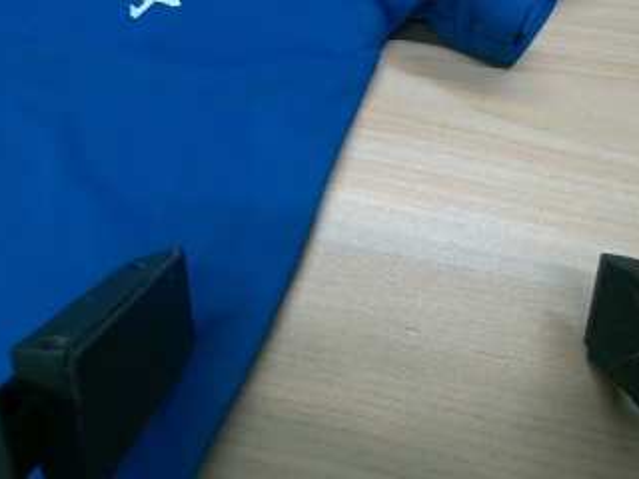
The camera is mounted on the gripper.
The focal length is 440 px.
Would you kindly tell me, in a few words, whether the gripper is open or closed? The gripper is open.
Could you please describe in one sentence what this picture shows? The picture shows a blue garment that looks like a shirt spread on a pale wood-grain surface, seen between two dark gripper fingers.
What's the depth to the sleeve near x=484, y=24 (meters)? 0.13
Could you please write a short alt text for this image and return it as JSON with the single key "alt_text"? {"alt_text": "A blue shirt with a small white logo lying on a light wood-grain surface, with dark gripper fingers at either side."}
